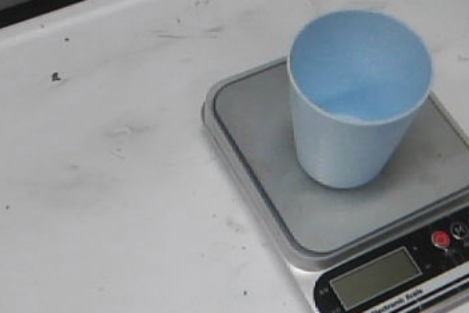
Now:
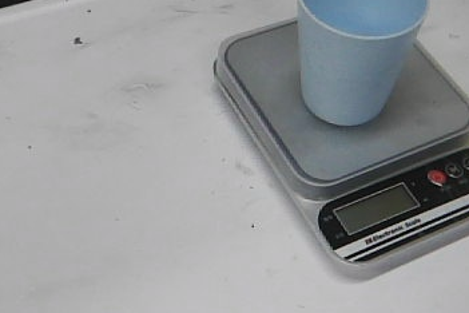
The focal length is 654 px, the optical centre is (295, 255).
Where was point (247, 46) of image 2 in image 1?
[237, 91]
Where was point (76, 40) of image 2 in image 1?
[54, 76]
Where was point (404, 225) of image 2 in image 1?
[404, 297]
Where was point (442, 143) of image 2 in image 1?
[448, 203]
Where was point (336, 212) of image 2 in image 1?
[332, 283]
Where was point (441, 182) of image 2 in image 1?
[445, 245]
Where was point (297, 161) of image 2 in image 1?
[290, 230]
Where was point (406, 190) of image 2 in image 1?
[408, 255]
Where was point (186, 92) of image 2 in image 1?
[173, 136]
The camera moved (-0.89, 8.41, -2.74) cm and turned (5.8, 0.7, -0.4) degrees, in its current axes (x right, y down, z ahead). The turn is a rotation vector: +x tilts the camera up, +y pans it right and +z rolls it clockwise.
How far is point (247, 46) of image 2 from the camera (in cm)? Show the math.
In image 1: (237, 91)
Lens distortion: small
With the camera's turn undone = (237, 91) rotated by (-5.8, -0.7, 0.4) degrees = (231, 159)
Shift in y = 159 - 46 = 113 px
Pixels from centre = 159 - 255 = -96 px
Depth = (focal length * move down - pixels from centre * move ahead) / shift = (654 * 8.41 - (-96) * (-2.74)) / 113 = (5500.14 - 263.04) / 113 = 5237.1 / 113 = 46.3 cm
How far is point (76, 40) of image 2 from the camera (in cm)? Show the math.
In image 1: (54, 76)
Lens distortion: small
With the camera's turn undone = (54, 76) rotated by (-5.8, -0.7, 0.4) degrees = (51, 143)
Shift in y = 143 - 40 = 103 px
Pixels from centre = 143 - 255 = -112 px
Depth = (focal length * move down - pixels from centre * move ahead) / shift = (654 * 8.41 - (-112) * (-2.74)) / 103 = (5500.14 - 306.88) / 103 = 5193.26 / 103 = 50.4 cm
